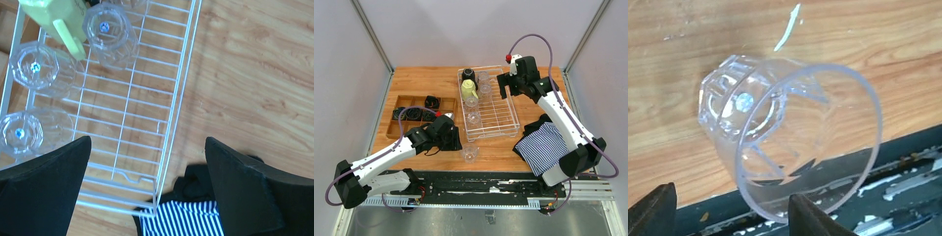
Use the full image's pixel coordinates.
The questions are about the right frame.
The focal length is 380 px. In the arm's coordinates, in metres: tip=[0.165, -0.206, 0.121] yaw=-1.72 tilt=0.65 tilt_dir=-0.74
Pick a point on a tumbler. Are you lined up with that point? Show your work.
Tumbler: pixel (790, 133)
Where the gripper would land, going straight down: (666, 125)
Offset right in the picture ≈ 0.094 m
Offset up in the picture ≈ -0.015 m
Picture right, in the arm's axes = (cos(yaw), sin(yaw)) = (cos(-1.72), sin(-1.72)) = (-0.149, -0.989)
Picture up, in the arm's axes = (-sin(yaw), cos(yaw)) = (0.989, -0.149)
Move = offset right * picture right + offset up * picture up = 0.094 * (-0.149, -0.989) + (-0.015) * (0.989, -0.149) = (-0.029, -0.091) m
Goal = tip + move = (0.165, -0.206) + (-0.029, -0.091) = (0.136, -0.297) m
Length of the move = sqrt((-0.029)^2 + (-0.091)^2) = 0.096 m
Lined up (within 0.02 m)? 0.096 >= 0.02, so no
